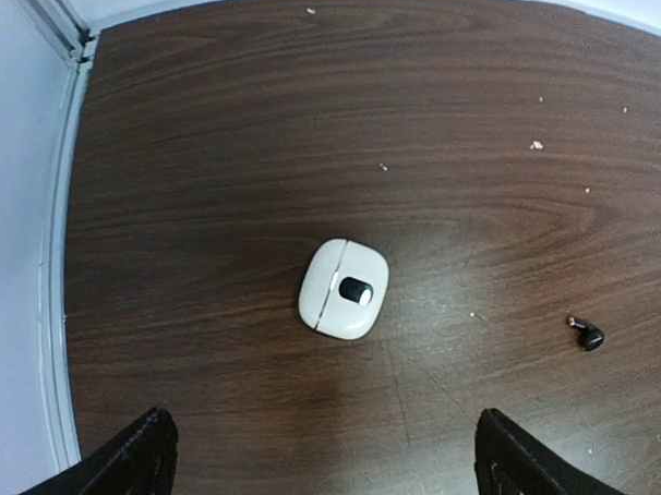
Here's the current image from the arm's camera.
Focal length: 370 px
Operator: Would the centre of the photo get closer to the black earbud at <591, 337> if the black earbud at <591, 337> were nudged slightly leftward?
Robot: Yes
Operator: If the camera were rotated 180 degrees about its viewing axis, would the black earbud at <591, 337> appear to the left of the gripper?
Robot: Yes
